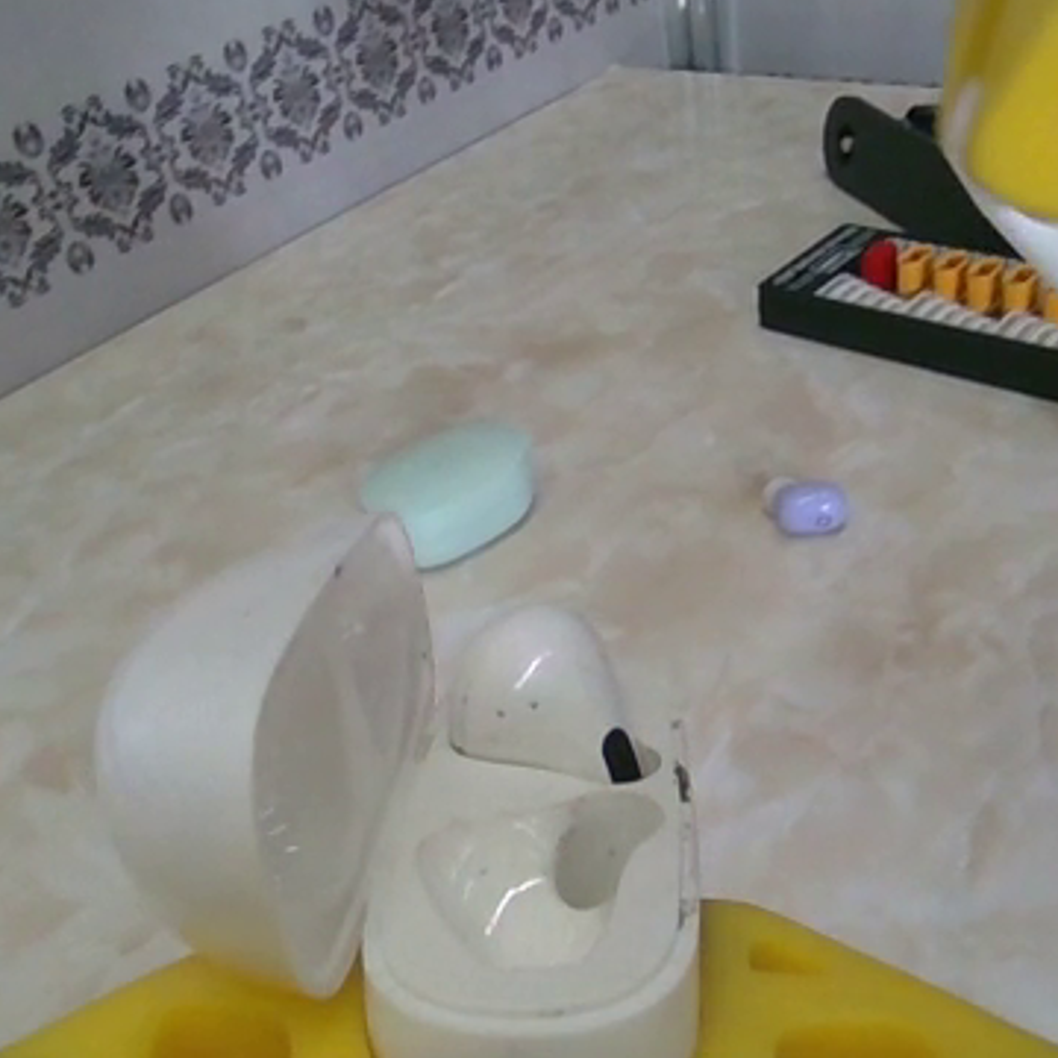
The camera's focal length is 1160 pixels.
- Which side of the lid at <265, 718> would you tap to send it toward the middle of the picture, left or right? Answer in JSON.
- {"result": "left"}
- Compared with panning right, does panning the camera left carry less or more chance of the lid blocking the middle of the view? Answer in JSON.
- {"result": "more"}
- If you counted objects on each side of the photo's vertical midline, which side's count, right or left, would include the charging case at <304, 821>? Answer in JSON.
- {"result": "left"}
